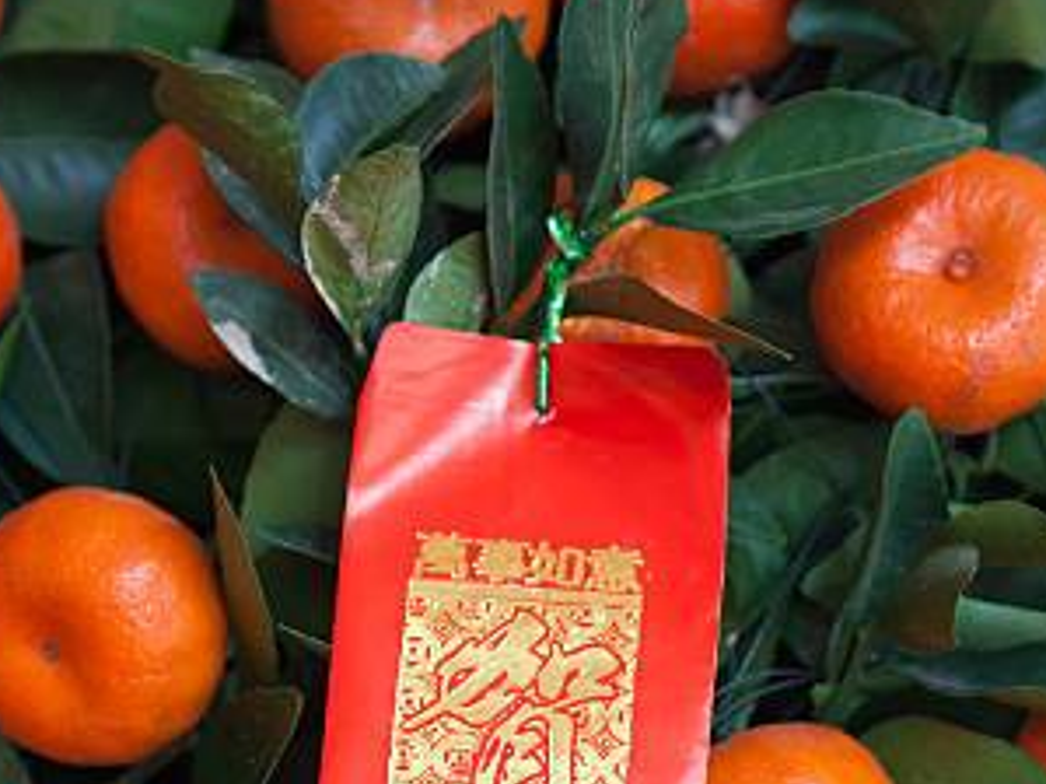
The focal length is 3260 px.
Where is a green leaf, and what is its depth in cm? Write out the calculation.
Location: (809, 166)
Edge pixels: (641, 215), (977, 127)
Apparent size = √((977 - 641)² + (215 - 127)²) = 347 px
Real size ≈ 6.0 cm
Depth = focal length · real size / apparent size = 3260 · 6.0 / 347 = 56.4 cm
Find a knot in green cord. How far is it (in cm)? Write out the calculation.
Location: (557, 302)
Edge pixels: (536, 411), (568, 215)
Apparent size = √((568 - 536)² + (411 - 215)²) = 199 px
Real size ≈ 3.4 cm
Depth = focal length · real size / apparent size = 3260 · 3.4 / 199 = 55.7 cm
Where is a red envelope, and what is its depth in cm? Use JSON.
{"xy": [523, 670], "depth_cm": 55.4}
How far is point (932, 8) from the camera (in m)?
0.613
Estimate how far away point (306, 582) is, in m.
0.583
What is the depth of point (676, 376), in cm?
56.8
